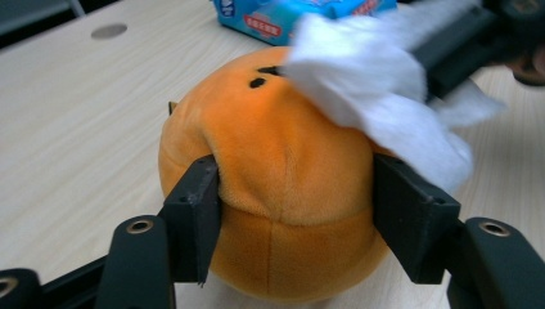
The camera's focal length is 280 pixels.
Operator: depth from camera for the surface at (x=188, y=184)
Use m. Leave out the unit.
Robot: 0.074
Operator: depth from camera for the surface at (x=237, y=209)
Use m. Leave out the unit.
Robot: 0.084
Operator: depth from camera for the surface at (x=275, y=67)
Use m. Leave out the unit.
Robot: 0.099
Operator: depth from camera for the surface at (x=400, y=252)
Use m. Leave out the unit.
Robot: 0.077
Operator: depth from camera for the surface at (x=53, y=22)
Use m. Leave out the unit.
Robot: 1.654
Operator: depth from camera for the surface at (x=72, y=171)
Use m. Leave out the unit.
Robot: 0.218
Operator: Estimate how far from the lens the surface at (x=107, y=35) is. Use m. Leave out the unit.
Robot: 0.381
Operator: Please determine how far apart the surface at (x=107, y=35) and the surface at (x=72, y=171) are. Use m. Leave out the unit.
Robot: 0.251
